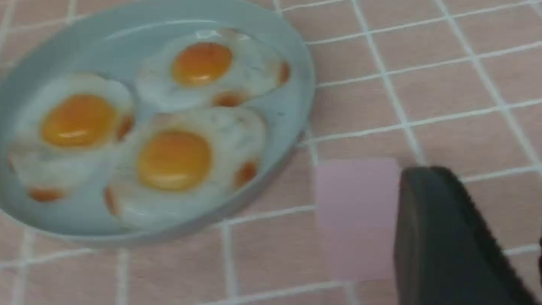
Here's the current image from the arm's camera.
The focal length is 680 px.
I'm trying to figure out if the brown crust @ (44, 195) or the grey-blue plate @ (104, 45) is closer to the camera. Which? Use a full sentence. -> Checking the brown crust @ (44, 195) against the grey-blue plate @ (104, 45), the one with less depth is the brown crust.
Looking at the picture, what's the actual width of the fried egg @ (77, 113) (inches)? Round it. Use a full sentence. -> A gripper closing on the fried egg @ (77, 113) needs an opening of about 3 in.
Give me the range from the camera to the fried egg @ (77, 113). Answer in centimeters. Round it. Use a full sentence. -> The z-distance from the camera to the fried egg @ (77, 113) is 38 cm.
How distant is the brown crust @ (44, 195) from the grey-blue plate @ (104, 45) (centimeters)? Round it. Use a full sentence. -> As the crow flies, the grey-blue plate @ (104, 45) to the brown crust @ (44, 195) is 12 cm.
